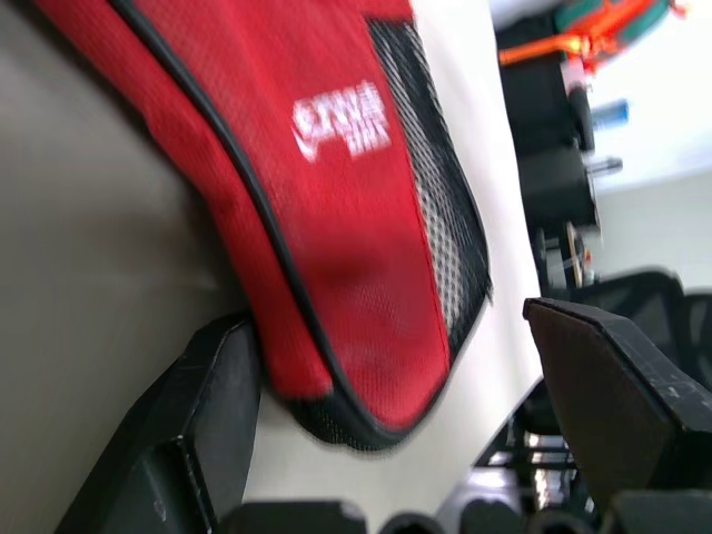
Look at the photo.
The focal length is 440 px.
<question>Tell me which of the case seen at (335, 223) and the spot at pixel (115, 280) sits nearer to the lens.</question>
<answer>the spot at pixel (115, 280)</answer>
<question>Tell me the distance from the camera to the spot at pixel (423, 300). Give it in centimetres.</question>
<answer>13.3 cm</answer>
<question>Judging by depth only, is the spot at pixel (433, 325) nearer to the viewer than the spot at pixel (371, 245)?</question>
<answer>nope</answer>
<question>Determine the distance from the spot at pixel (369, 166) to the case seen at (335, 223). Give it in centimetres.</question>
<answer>2.6 cm</answer>
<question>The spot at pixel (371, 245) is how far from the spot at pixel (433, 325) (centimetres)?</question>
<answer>3.7 cm</answer>
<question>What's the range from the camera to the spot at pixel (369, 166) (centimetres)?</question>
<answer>12.0 cm</answer>
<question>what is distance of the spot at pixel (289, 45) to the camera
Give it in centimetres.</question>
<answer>10.5 cm</answer>
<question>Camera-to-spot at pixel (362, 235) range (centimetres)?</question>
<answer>11.2 cm</answer>
